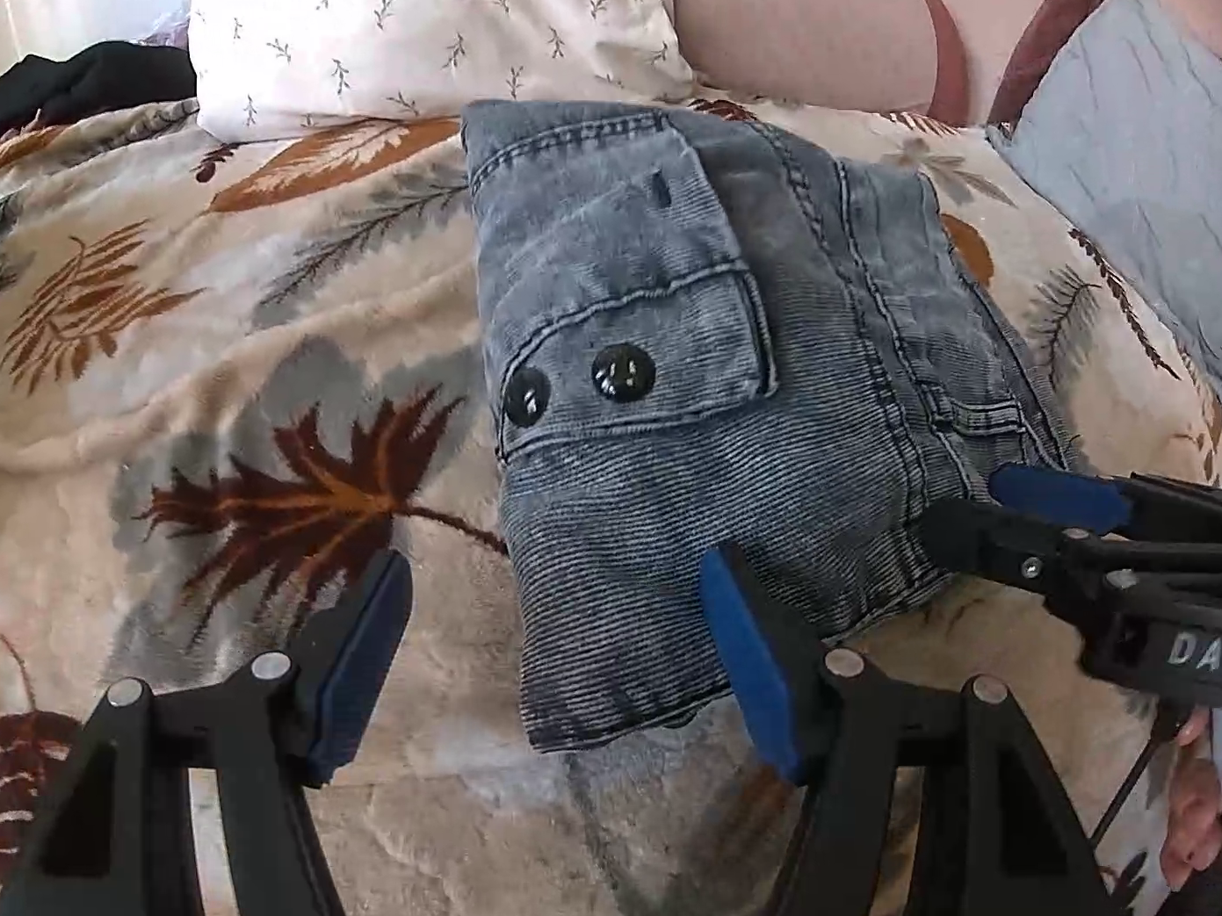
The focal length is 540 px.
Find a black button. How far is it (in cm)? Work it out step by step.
Location: (625, 372)
Opposite edges: (593, 381), (653, 364)
Size in pixels = sqrt((653 - 593)^2 + (381 - 364)^2) = 62 px
Actual size: about 1.5 cm
Distance = focal length * actual size / size in pixels = 540 * 1.5 / 62 = 13.1 cm
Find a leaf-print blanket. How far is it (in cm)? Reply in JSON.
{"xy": [210, 377], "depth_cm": 17.2}
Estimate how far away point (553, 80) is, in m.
0.325
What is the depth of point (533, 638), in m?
0.106
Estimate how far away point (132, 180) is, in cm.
28.6
